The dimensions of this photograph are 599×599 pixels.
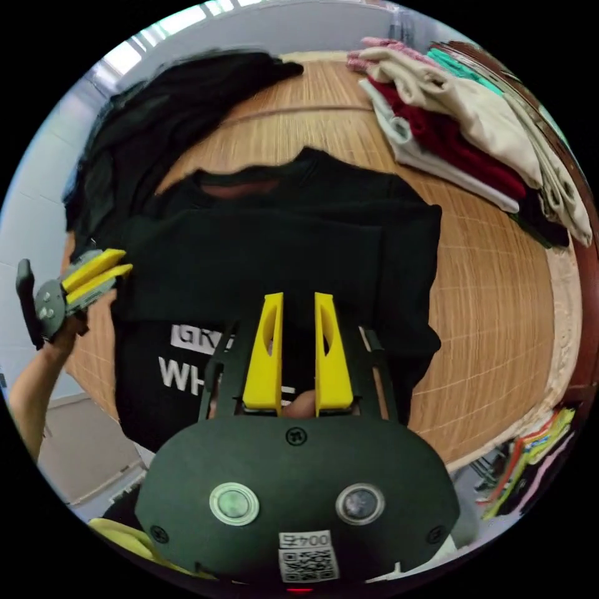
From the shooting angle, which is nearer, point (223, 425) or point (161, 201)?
point (223, 425)

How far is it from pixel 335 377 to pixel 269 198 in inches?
7.74

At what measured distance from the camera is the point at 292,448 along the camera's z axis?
4.1cm

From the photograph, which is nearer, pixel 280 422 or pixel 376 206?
pixel 280 422

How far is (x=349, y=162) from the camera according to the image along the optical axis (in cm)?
18.1

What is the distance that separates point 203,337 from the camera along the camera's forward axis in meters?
0.182

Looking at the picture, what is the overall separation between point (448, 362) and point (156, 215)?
457mm

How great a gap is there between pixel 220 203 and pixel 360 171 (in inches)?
7.05

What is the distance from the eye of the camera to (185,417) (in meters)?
0.185

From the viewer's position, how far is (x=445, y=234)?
16.2 centimetres

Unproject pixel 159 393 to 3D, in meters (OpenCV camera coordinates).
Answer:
(-0.215, 0.137, 0.192)

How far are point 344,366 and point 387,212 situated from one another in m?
0.172

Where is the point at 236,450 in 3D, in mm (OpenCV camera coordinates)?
(-19, 44, 39)

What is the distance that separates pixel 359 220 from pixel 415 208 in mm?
74

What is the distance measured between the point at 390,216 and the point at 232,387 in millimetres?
205

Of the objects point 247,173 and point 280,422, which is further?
point 247,173

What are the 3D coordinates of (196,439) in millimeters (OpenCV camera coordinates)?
(-34, 44, 40)

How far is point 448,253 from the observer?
16.1cm

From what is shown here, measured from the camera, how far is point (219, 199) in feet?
0.625

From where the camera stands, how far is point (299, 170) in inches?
6.94

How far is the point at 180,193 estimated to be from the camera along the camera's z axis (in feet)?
0.653
